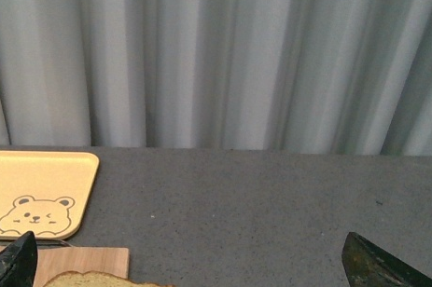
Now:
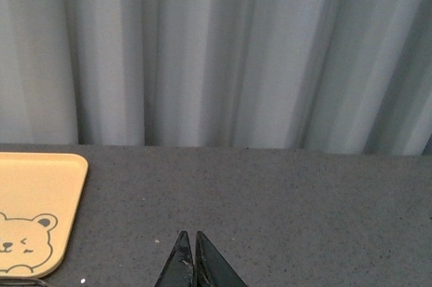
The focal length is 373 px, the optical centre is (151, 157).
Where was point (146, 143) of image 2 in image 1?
[147, 145]
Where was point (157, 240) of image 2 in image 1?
[152, 216]
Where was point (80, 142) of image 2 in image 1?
[93, 144]
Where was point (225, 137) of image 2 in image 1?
[214, 140]
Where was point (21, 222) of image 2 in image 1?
[46, 202]
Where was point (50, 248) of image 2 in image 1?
[69, 220]
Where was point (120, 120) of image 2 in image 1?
[126, 126]
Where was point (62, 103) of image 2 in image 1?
[78, 112]
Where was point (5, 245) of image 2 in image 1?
[34, 218]
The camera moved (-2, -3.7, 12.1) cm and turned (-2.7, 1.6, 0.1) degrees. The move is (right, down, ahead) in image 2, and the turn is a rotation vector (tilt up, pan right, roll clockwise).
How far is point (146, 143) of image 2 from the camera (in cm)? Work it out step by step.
In image 1: (147, 145)
Lens distortion: small
Without the rotation = (147, 145) rotated by (2.7, -1.6, -0.1) degrees = (137, 127)
Disparity in y = 127 - 143 = -16 px
Pixels from centre = 127 - 157 = -30 px
Depth = (focal length · move down - pixels from centre · move ahead) / disparity = (373 · (-3.7) - (-30) · 12.1) / (-16) = (-1380.1 - (-363)) / (-16) = -1017.1 / (-16) = 63.6 cm
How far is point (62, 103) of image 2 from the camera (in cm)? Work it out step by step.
In image 1: (78, 112)
Lens distortion: small
Without the rotation = (78, 112) rotated by (2.7, -1.6, -0.1) degrees = (66, 94)
Disparity in y = 94 - 103 = -9 px, too small to triangulate
Estimated depth ≈ 58.2 cm
